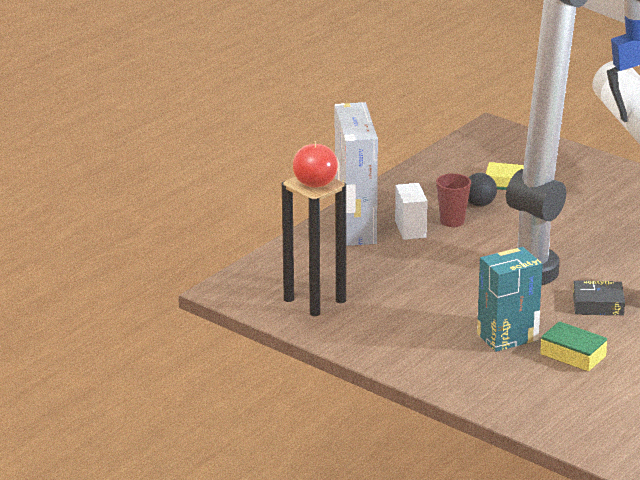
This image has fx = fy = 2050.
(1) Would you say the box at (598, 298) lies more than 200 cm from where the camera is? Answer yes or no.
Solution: Yes.
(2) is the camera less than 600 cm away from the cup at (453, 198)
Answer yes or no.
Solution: Yes.
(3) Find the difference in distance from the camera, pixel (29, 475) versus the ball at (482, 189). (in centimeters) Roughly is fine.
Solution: 69 cm more distance.
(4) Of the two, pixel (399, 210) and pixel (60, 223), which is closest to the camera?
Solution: Pixel (399, 210) is in front.
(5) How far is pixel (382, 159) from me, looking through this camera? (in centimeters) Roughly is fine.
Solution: Roughly 604 cm.
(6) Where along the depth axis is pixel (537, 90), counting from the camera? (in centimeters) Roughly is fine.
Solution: About 362 cm from the camera.
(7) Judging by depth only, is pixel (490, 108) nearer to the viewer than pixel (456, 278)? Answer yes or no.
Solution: No.
